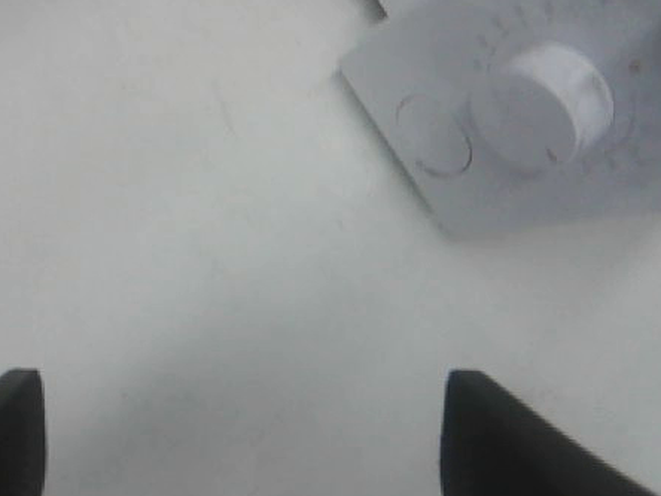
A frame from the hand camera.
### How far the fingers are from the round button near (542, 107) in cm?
14.1 cm.

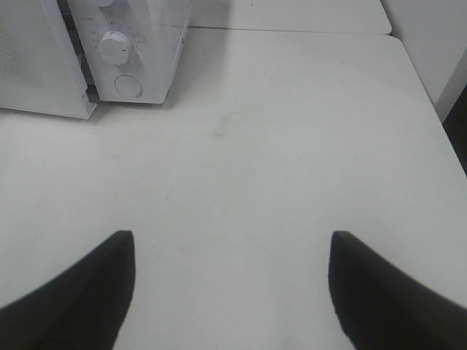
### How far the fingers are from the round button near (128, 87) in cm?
43.0 cm.

